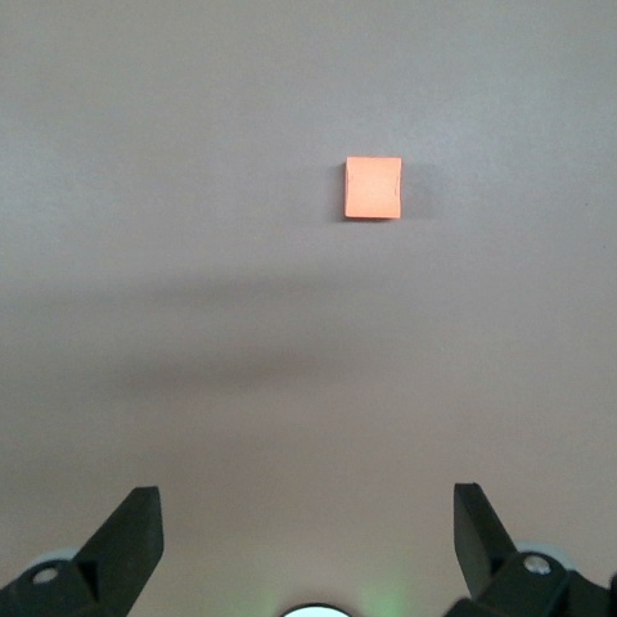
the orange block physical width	6 cm.
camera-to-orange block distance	54 cm.
